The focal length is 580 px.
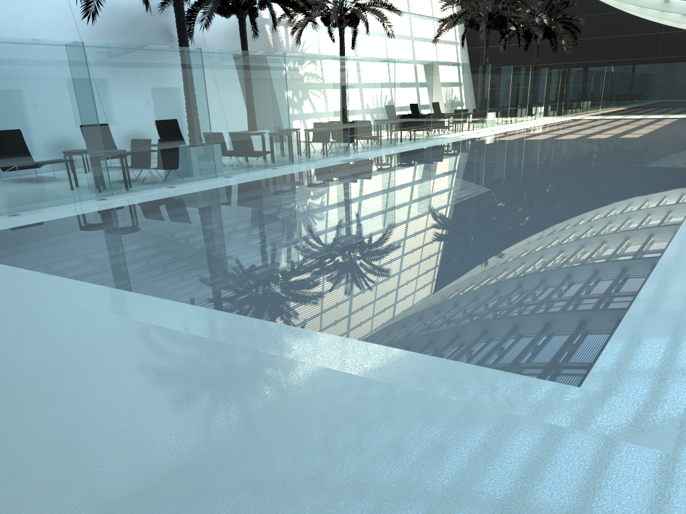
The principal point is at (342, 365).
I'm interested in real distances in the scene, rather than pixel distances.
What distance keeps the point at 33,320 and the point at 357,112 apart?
15038 mm

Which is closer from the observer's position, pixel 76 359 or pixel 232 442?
pixel 232 442

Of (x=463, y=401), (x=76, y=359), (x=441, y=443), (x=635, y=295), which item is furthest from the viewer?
(x=635, y=295)

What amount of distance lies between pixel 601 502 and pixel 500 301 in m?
2.78

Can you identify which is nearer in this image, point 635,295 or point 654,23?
point 635,295

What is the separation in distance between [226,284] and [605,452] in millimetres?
4009

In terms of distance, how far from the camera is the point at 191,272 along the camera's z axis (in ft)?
20.3

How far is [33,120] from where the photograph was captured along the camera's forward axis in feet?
32.3

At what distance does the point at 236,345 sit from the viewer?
4182 millimetres

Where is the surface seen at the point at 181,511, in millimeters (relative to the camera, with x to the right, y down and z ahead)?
(-693, 627, 2503)

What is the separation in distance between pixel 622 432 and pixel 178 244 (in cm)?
599

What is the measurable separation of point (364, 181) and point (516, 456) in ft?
34.6

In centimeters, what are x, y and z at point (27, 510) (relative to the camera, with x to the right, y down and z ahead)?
(-137, 63, 255)

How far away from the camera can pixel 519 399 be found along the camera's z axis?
11.0 ft

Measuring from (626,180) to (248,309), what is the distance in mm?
9225

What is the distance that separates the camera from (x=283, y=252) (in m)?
6.86

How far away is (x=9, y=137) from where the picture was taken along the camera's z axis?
9.58m

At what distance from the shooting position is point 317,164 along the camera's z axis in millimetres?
15561

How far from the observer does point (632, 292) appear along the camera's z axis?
16.7 feet

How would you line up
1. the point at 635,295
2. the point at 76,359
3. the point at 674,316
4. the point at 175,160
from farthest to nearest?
the point at 175,160 → the point at 635,295 → the point at 674,316 → the point at 76,359

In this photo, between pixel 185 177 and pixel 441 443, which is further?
pixel 185 177

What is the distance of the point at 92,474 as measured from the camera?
2.78m

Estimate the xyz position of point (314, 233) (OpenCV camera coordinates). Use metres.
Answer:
(-0.38, -1.75, 7.75)
